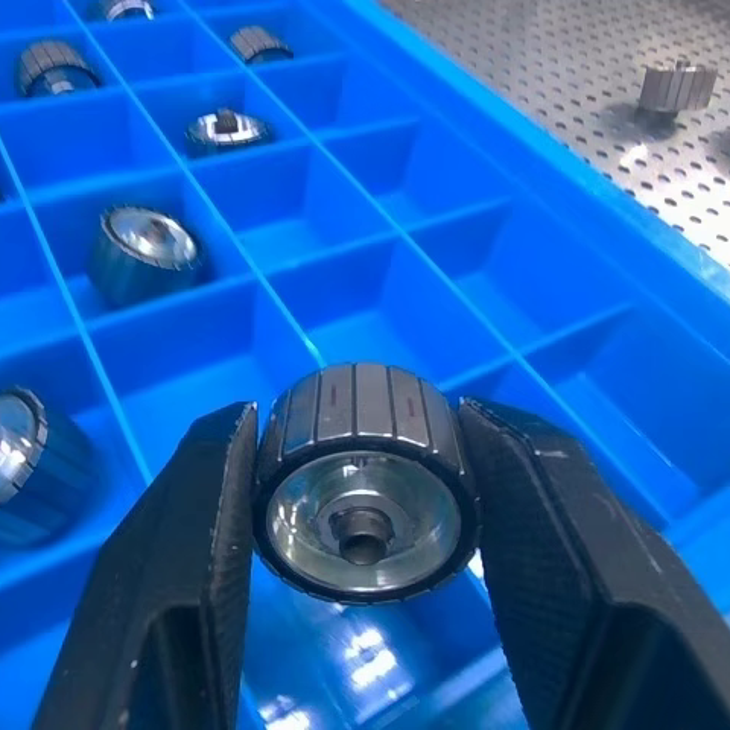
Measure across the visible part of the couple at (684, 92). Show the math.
Physical size ≈ 3.7 cm
Endpoints: (644, 81), (709, 99)
Size in pixels = √((709 − 644)² + (99 − 81)²) = 67 px
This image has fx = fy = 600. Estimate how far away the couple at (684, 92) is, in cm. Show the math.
Distance from the camera = focal length × physical size / size in pixels = 600 × 3.7 / 67 = 33.1 cm
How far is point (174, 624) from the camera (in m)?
0.056
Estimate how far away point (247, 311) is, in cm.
17.8
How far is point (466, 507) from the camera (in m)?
0.083
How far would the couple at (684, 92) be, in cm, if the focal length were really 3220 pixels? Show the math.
Distance from the camera = focal length × physical size / size in pixels = 3220 × 3.7 / 67 = 177.8 cm
